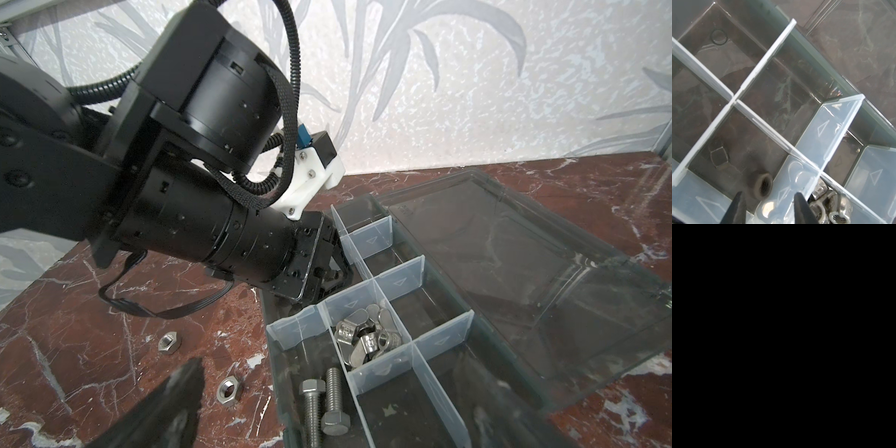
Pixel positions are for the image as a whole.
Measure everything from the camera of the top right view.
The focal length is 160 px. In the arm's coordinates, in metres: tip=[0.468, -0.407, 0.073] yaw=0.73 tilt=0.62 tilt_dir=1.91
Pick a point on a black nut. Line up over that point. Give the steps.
Black nut: pixel (763, 186)
Where the gripper would land: (754, 177)
Error right in the image ≈ 0.009 m
Error up in the image ≈ -0.009 m
Image right, in the arm's axes = (cos(yaw), sin(yaw)) = (cos(0.73), sin(0.73)) = (0.745, 0.667)
Image up, in the arm's axes = (-sin(yaw), cos(yaw)) = (-0.667, 0.745)
Move = error right · image right + error up · image up = 0.009 · (0.745, 0.667) + (-0.009) · (-0.667, 0.745) = (0.013, -0.001) m
Goal = tip + move = (0.468, -0.407) + (0.013, -0.001) = (0.481, -0.408) m
Length of the move = √(0.013² + (-0.001)²) = 0.013 m
Lined up to begin with (within 0.02 m)? 0.013 < 0.02, so yes
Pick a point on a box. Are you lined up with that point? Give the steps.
Box: pixel (887, 129)
Where the gripper would land: (754, 177)
Error right in the image ≈ 0.110 m
Error up in the image ≈ 0.041 m
Image right, in the arm's axes = (cos(yaw), sin(yaw)) = (cos(0.73), sin(0.73)) = (0.745, 0.667)
Image up, in the arm's axes = (-sin(yaw), cos(yaw)) = (-0.667, 0.745)
Move = error right · image right + error up · image up = 0.110 · (0.745, 0.667) + 0.041 · (-0.667, 0.745) = (0.055, 0.104) m
Goal = tip + move = (0.468, -0.407) + (0.055, 0.104) = (0.523, -0.303) m
Length of the move = √(0.055² + 0.104²) = 0.118 m
Lined up (within 0.02 m)? 0.118 ≥ 0.02, so no
